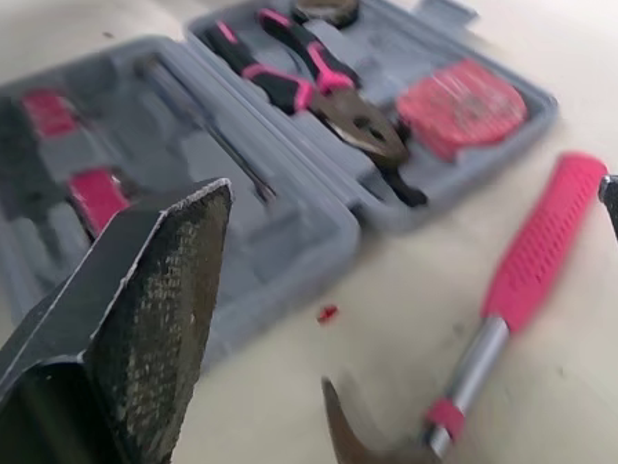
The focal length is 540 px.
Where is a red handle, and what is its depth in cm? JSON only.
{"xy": [531, 263], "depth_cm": 20.7}
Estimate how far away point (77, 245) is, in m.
0.209
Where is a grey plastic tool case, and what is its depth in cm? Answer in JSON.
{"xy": [288, 246], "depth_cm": 21.6}
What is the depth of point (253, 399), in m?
0.178
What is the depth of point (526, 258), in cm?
20.8
